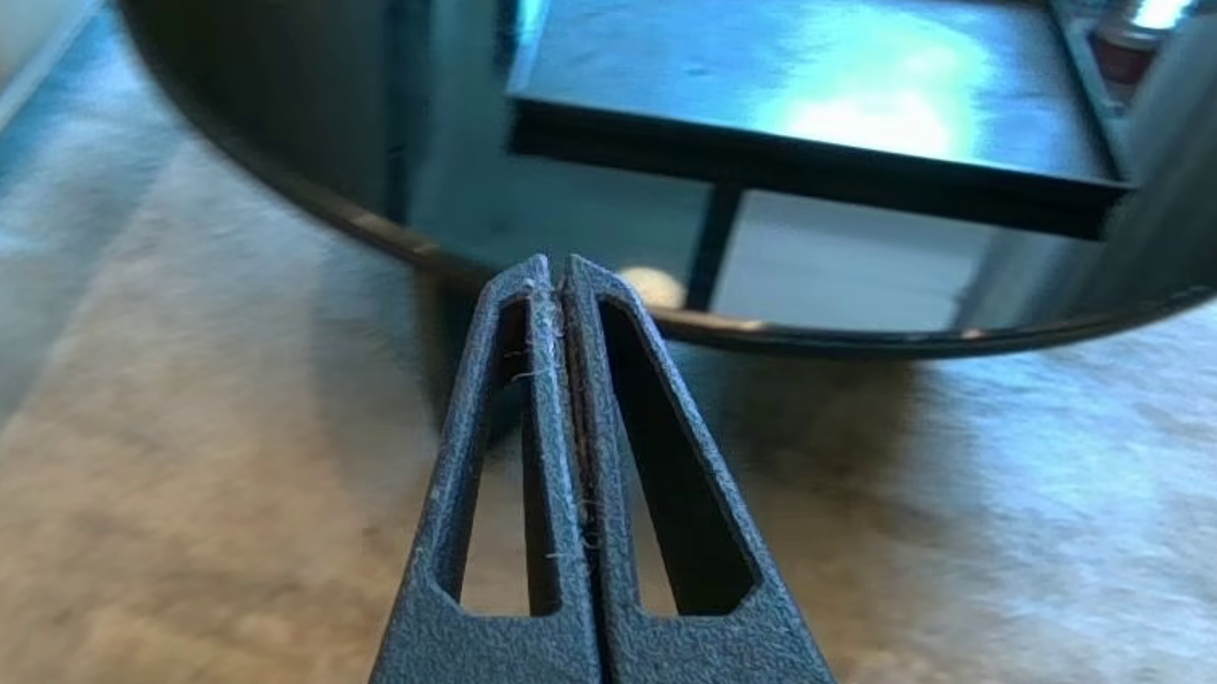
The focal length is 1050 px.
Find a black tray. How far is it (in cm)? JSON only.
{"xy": [733, 63], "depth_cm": 67.3}
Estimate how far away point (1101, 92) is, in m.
0.656
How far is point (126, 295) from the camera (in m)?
1.125
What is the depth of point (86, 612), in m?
0.869
